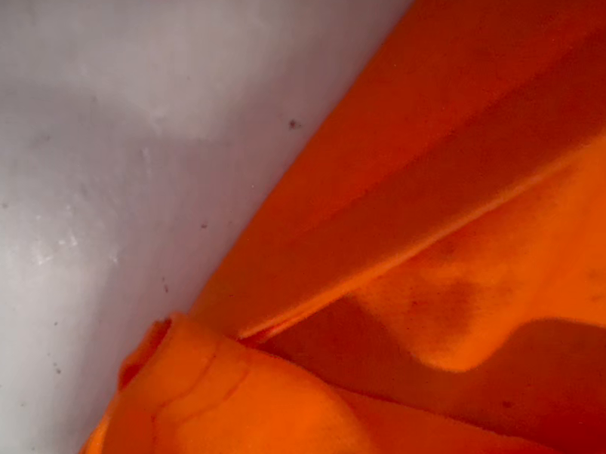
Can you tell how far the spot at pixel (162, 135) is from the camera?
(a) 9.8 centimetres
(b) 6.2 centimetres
a
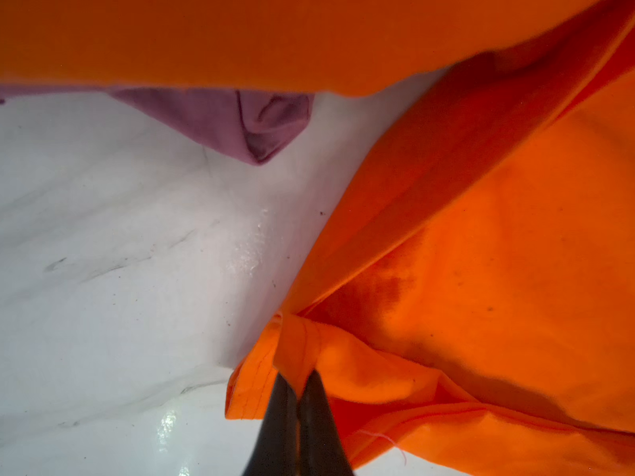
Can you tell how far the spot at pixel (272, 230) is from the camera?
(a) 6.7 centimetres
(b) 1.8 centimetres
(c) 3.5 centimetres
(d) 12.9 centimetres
d
